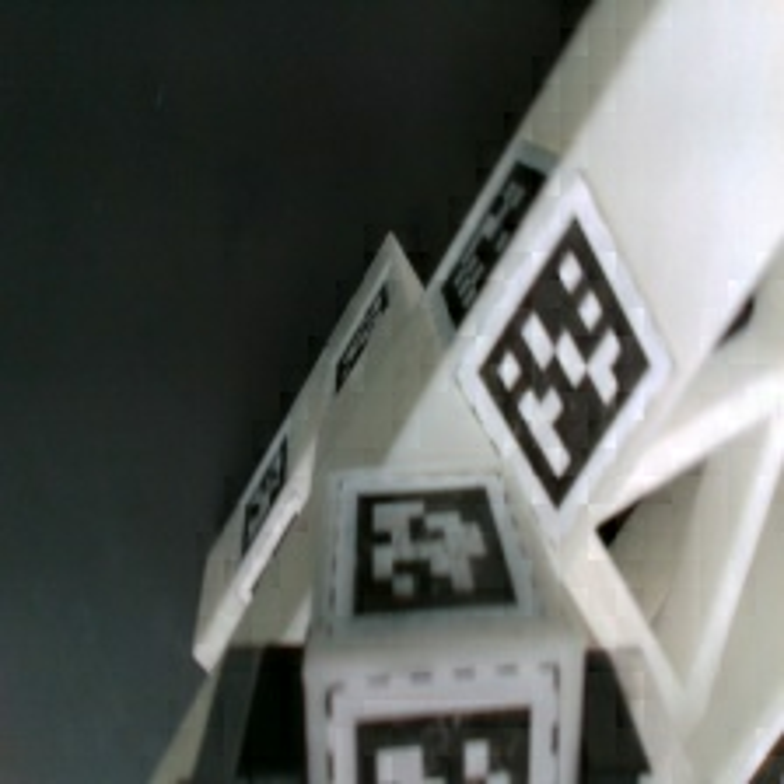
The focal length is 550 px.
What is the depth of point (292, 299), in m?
0.182
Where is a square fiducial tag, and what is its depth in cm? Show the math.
Position in the image: (565, 362)
Opposite edges: (472, 404), (644, 318)
Size in pixels = √((644 − 472)² + (404 − 318)²) = 192 px
Real size ≈ 3.2 cm
Depth = focal length × real size ÷ size in pixels = 550 × 3.2 ÷ 192 = 9.2 cm
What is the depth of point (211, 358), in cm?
18.4
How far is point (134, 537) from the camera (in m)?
0.194
